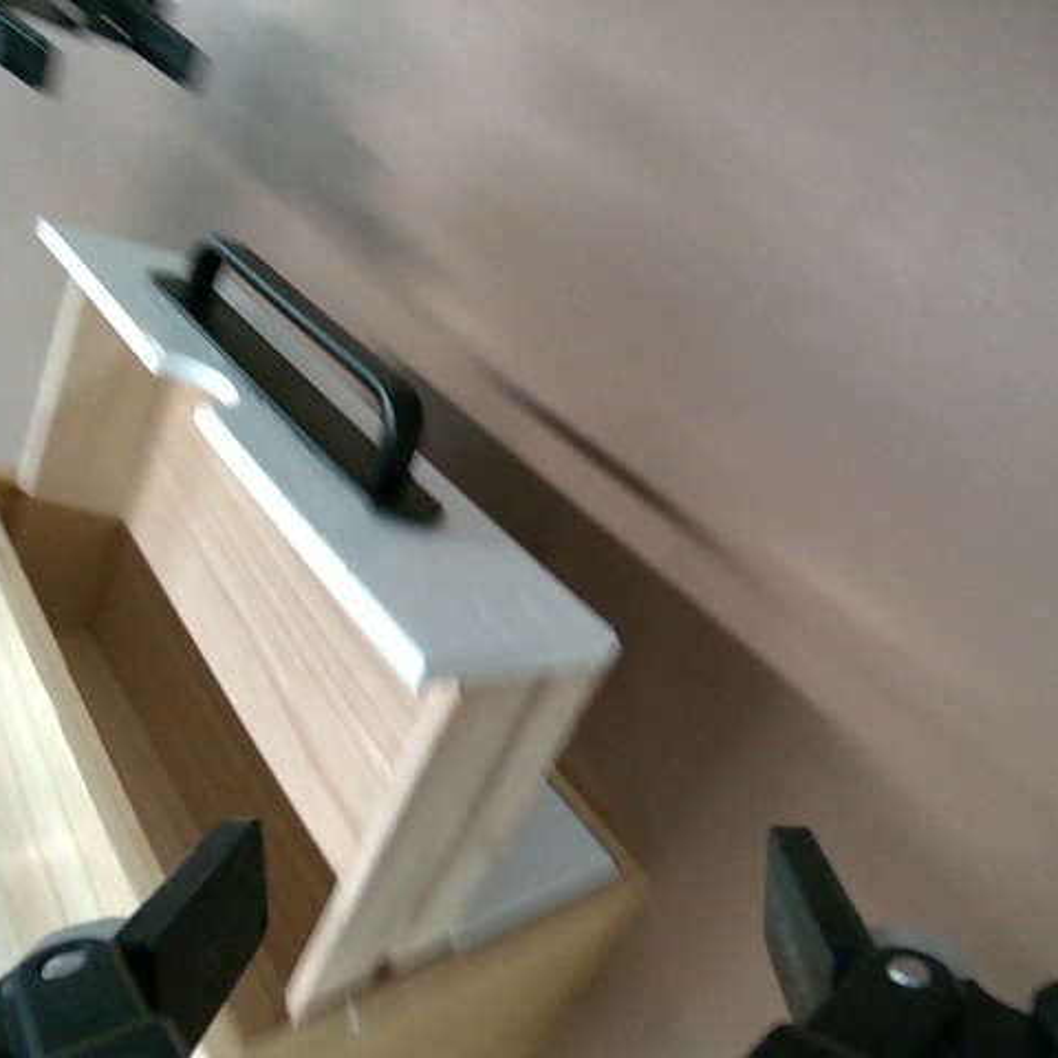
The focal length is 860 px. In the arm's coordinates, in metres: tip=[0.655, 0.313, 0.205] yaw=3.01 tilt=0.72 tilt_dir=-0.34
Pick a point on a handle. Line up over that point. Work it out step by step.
Handle: at (384, 479)
Where the gripper would land: (897, 695)
Offset right in the picture ≈ -0.124 m
Offset up in the picture ≈ 0.081 m
Picture right, in the arm's axes = (cos(yaw), sin(yaw)) = (cos(3.01), sin(3.01)) = (-0.991, 0.131)
Picture up, in the arm's axes = (-sin(yaw), cos(yaw)) = (-0.131, -0.991)
Move = offset right × picture right + offset up × picture up = -0.124 × (-0.991, 0.131) + 0.081 × (-0.131, -0.991) = (0.112, -0.097) m
Goal = tip + move = (0.655, 0.313) + (0.112, -0.097) = (0.767, 0.216) m
Length of the move = √(0.112² + (-0.097)²) = 0.148 m
Already lined up (within 0.02 m)? 0.148 ≥ 0.02, so no
